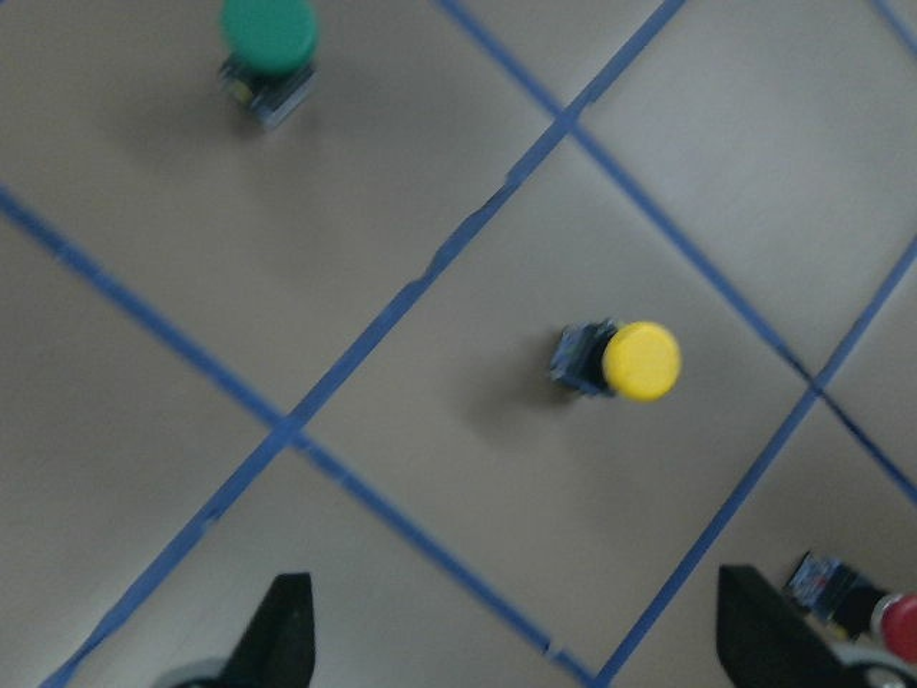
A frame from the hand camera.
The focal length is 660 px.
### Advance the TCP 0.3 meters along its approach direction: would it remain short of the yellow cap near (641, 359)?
No.

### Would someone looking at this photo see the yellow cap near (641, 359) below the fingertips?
No.

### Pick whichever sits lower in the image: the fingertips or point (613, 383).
The fingertips.

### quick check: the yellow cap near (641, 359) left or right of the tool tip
Right.

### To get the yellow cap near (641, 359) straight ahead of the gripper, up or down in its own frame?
Up.

